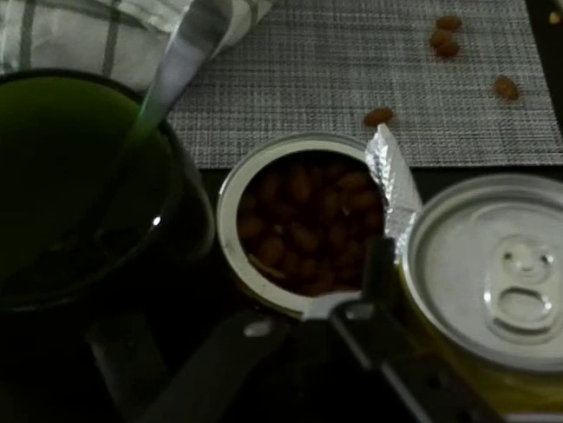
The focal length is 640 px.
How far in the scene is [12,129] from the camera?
0.244 metres

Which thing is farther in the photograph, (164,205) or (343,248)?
(343,248)

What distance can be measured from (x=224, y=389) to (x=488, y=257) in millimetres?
75

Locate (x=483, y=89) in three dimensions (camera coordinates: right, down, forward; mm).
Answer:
(126, -77, 383)

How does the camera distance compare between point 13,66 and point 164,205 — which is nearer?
point 164,205

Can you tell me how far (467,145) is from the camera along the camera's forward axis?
1.188ft

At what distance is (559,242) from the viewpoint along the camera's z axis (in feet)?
0.482

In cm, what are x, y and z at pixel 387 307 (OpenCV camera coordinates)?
(2.2, 2.0, 13.0)

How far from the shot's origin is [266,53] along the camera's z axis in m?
0.388

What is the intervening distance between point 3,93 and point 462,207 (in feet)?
0.539

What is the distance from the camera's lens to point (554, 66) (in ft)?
1.305

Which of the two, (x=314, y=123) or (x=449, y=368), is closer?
(x=449, y=368)

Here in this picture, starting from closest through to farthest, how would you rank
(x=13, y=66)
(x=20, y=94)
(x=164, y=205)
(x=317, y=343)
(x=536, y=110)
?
(x=317, y=343), (x=164, y=205), (x=20, y=94), (x=13, y=66), (x=536, y=110)

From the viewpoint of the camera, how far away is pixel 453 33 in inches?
15.93

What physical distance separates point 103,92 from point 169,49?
0.041 metres

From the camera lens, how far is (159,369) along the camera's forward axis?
210 mm

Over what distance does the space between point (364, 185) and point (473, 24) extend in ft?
0.614

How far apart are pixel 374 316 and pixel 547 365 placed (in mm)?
39

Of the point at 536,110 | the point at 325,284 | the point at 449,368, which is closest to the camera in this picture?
the point at 449,368

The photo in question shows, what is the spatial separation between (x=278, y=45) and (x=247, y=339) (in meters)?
0.304

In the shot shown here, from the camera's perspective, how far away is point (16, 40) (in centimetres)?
33.4

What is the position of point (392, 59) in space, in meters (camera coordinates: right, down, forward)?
(0.069, -0.095, 0.391)

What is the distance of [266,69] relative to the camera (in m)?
0.383
